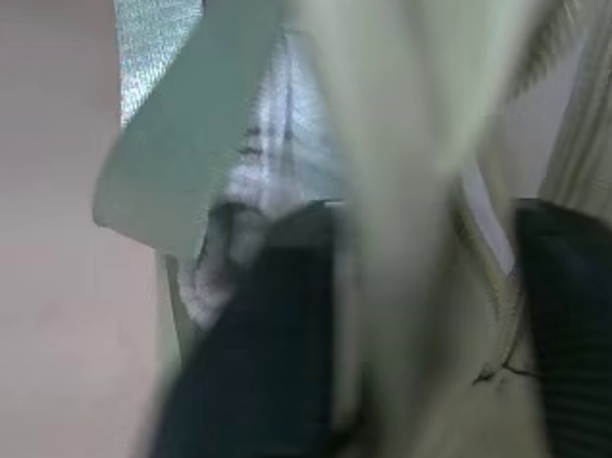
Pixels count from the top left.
Prompt: What's the z-distance of the spot at pixel (x=408, y=418) from the camera (inches)? Tell me briefly.
Response: Somewhere near 3.4 inches.

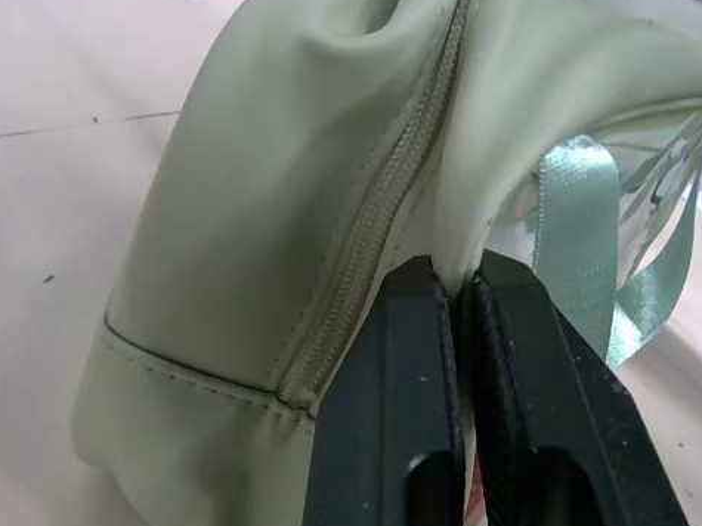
Prompt: What's the z-distance of the spot at pixel (x=82, y=142) from the camera (inches)? Tell me briefly.
Response: Somewhere near 10.7 inches.

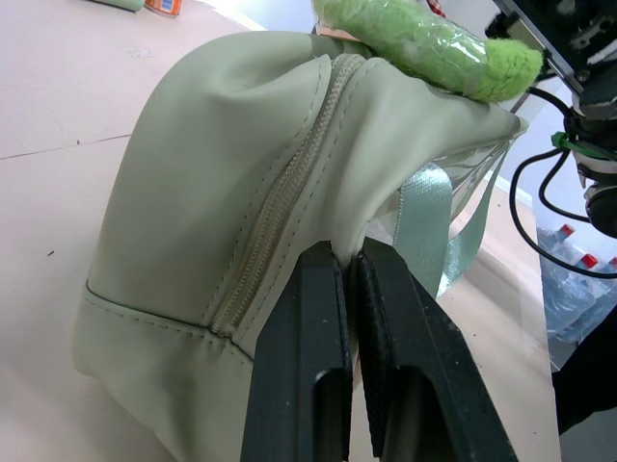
Prompt: What's the z-distance of the spot at pixel (x=522, y=349) from the camera (inches)? Tell me briefly.
Response: Somewhere near 12.3 inches.

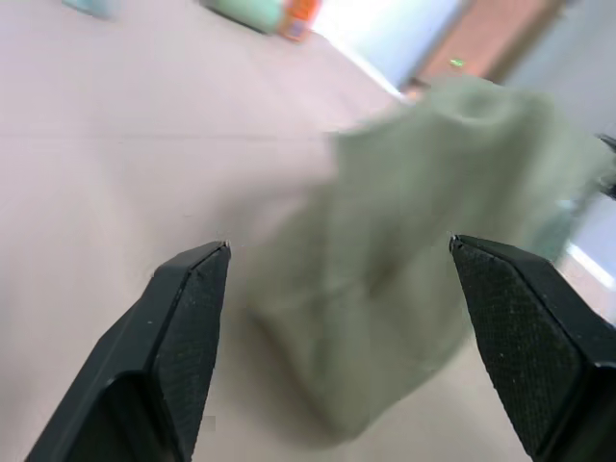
Prompt: What's the z-distance of the spot at pixel (x=536, y=315) from the camera (inches)? Tell me briefly.
Response: Somewhere near 2.6 inches.

